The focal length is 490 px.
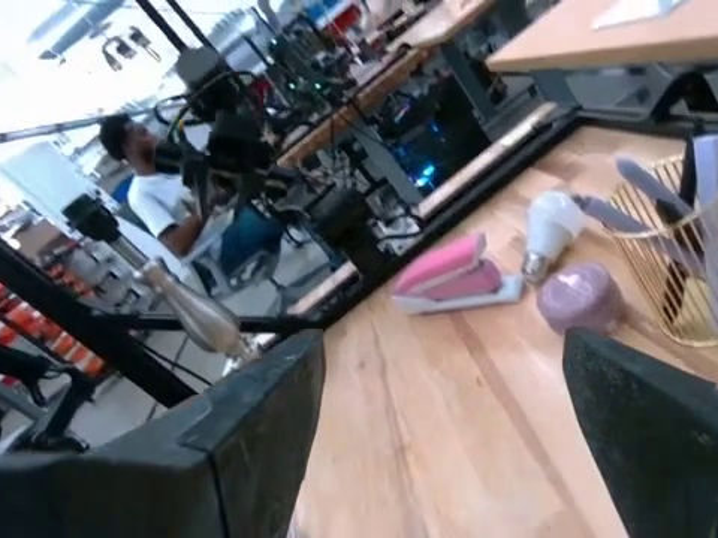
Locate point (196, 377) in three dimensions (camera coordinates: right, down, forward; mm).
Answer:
(-266, 179, 830)

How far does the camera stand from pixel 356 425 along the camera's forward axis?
1.663 ft

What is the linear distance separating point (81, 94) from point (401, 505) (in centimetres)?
524.5

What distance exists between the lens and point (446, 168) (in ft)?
8.463

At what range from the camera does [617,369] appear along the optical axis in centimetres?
8.4

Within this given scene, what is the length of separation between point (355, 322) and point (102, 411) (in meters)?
4.003

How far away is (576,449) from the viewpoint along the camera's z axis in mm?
311

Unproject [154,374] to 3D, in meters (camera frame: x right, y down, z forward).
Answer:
(-0.294, 0.153, 0.733)

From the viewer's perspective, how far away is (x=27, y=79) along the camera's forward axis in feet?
14.713

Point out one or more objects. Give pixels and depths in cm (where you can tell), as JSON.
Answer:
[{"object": "pink stapler", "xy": [449, 280], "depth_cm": 50.0}, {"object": "lightbulb", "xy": [552, 224], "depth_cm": 45.2}, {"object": "purple cap", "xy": [579, 293], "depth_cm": 36.1}, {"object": "gold wire holder", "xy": [691, 245]}]

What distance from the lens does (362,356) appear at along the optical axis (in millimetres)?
606

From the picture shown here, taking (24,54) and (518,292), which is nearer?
(518,292)

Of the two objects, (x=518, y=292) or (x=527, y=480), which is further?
(x=518, y=292)

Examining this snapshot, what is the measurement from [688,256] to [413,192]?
199.7cm

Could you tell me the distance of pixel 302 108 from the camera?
225.0 centimetres

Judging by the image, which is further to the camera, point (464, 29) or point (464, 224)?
point (464, 29)

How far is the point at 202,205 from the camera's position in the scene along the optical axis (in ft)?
2.150

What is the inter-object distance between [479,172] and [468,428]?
450 millimetres
